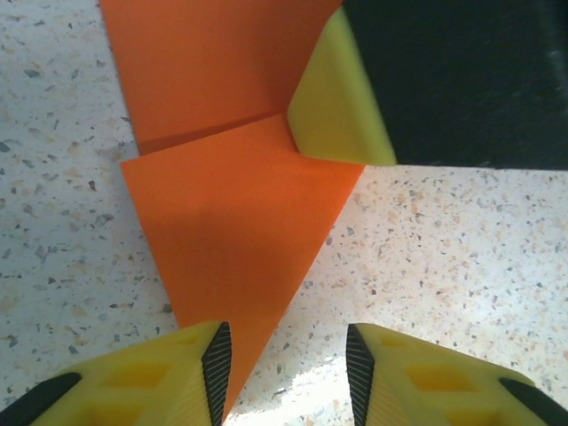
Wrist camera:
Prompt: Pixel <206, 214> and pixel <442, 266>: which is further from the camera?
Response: My answer is pixel <442, 266>.

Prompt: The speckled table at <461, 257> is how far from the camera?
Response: Estimated at 148 mm.

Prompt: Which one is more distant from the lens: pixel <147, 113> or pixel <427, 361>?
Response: I'd go with pixel <147, 113>.

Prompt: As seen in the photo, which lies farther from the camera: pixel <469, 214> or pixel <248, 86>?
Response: Pixel <469, 214>, I'd say.

